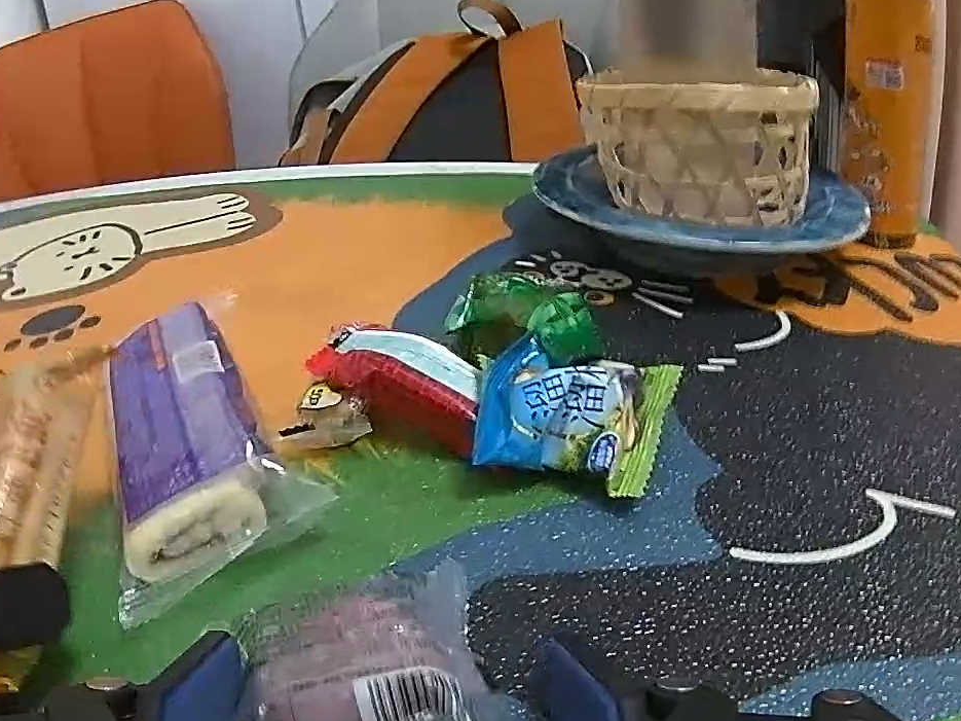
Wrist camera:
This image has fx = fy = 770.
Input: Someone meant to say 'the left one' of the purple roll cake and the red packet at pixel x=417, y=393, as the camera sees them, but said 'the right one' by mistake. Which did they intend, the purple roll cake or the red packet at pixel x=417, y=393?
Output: the purple roll cake
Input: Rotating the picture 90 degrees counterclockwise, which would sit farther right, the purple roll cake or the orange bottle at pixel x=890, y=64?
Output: the purple roll cake
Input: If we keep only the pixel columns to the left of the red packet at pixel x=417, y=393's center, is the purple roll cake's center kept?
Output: yes
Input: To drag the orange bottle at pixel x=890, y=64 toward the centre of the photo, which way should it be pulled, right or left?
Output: left
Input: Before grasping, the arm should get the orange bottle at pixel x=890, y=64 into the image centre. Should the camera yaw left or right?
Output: right
